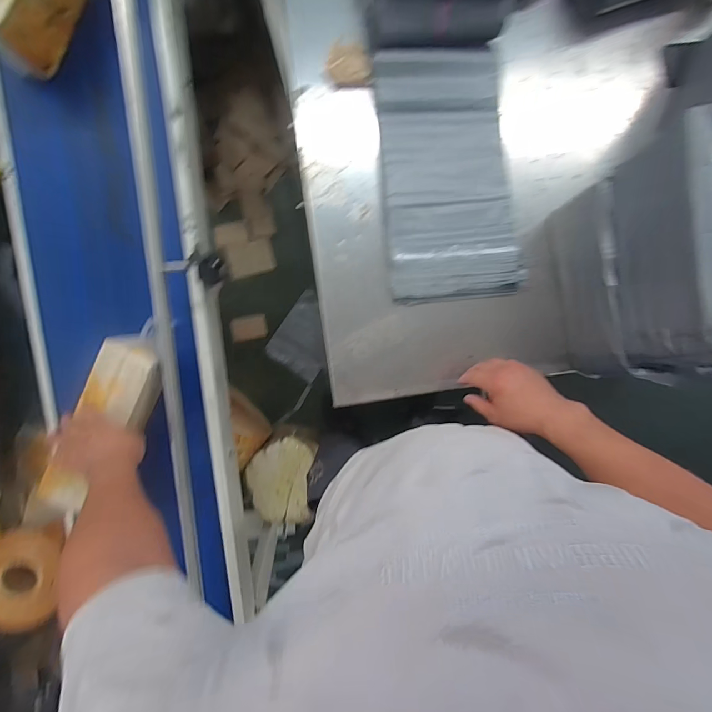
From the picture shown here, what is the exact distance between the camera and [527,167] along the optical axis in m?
0.670

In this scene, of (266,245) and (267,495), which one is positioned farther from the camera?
(266,245)

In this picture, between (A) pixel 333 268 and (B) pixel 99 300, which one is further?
(B) pixel 99 300

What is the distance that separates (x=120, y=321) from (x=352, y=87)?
2.123 feet

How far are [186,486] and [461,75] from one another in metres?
0.931

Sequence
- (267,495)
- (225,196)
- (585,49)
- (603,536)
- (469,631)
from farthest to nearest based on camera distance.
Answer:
(225,196)
(267,495)
(585,49)
(603,536)
(469,631)

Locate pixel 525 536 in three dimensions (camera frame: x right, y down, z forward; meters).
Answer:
(0.111, 0.119, 0.245)

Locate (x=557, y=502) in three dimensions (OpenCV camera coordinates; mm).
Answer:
(147, 107, 272)

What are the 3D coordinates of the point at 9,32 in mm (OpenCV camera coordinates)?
(-570, -532, 613)

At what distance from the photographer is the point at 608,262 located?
567 mm

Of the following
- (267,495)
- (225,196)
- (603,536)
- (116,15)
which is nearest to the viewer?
(603,536)

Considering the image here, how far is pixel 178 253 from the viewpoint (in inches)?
29.64

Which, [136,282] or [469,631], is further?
[136,282]

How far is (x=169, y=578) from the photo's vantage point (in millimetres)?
320

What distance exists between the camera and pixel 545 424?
481 mm

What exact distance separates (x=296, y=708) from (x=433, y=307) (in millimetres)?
572

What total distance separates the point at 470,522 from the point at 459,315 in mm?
462

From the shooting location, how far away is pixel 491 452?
1.165ft

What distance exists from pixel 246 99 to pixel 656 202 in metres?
1.466

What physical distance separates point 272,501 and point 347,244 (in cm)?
84.0

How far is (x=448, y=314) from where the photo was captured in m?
0.673

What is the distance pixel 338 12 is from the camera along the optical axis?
0.701 m

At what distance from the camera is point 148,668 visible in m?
0.251
